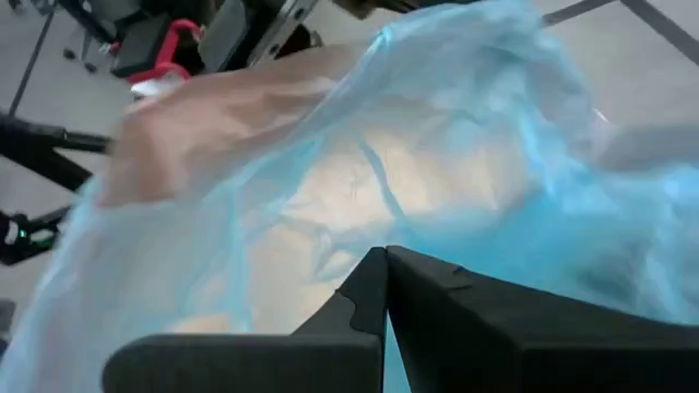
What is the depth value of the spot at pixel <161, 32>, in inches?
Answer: 70.9 in
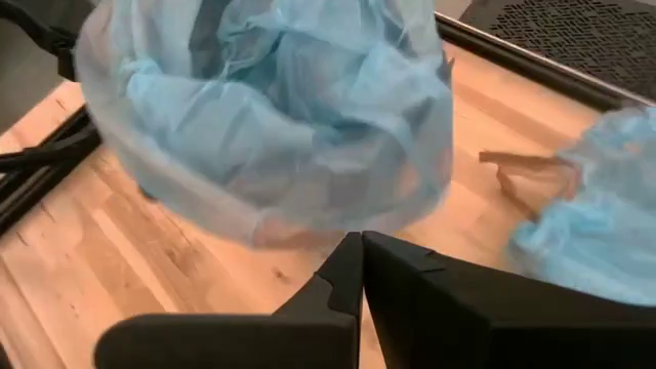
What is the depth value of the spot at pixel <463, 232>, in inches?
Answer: 15.2 in
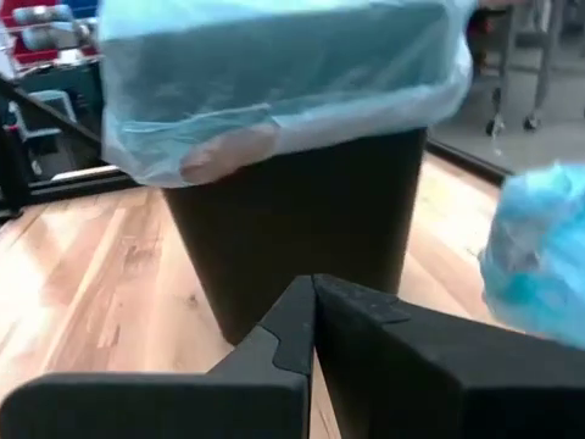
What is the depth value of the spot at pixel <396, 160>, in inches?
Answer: 9.3 in
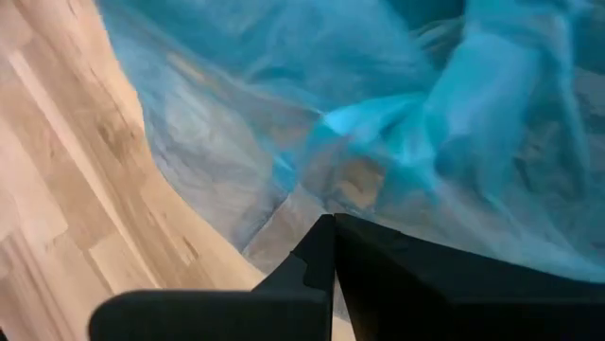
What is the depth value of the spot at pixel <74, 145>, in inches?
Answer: 13.7 in
